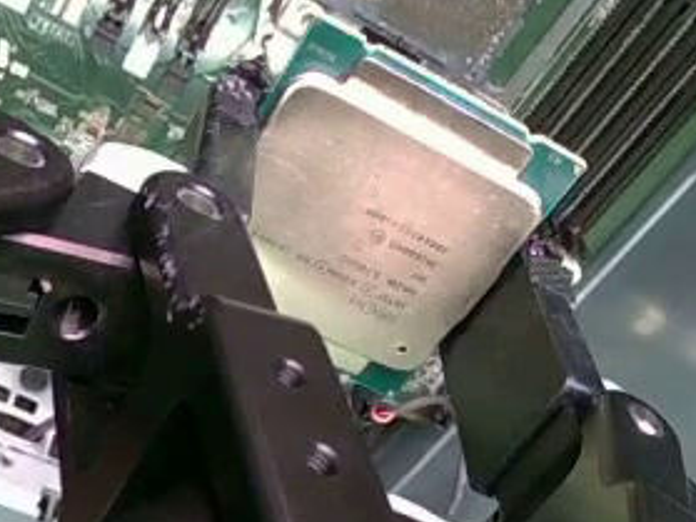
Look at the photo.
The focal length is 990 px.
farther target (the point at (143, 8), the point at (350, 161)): the point at (143, 8)
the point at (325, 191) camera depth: 142 millimetres
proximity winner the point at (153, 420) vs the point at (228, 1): the point at (153, 420)
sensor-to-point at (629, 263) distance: 294 millimetres
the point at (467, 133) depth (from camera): 147 millimetres
